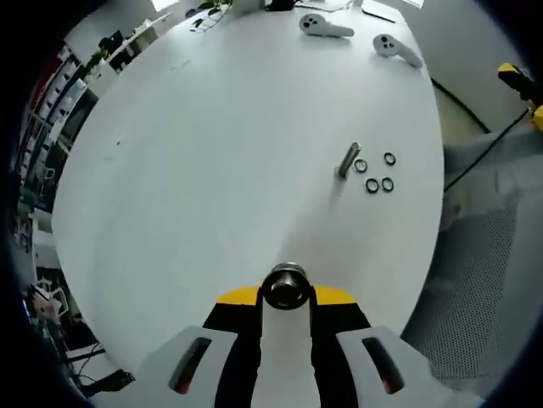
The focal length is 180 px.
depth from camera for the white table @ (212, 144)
That's 218 mm.
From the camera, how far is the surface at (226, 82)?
It's roughly 248 mm from the lens.
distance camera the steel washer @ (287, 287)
The camera is 118 mm from the steel washer @ (287, 287).
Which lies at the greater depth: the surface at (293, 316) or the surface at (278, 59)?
I'd go with the surface at (278, 59).
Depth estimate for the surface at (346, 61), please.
The surface at (346, 61) sits about 249 mm away.
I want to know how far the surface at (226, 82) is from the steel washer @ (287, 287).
roughly 321 mm
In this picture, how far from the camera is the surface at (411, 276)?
Approximately 167 mm.
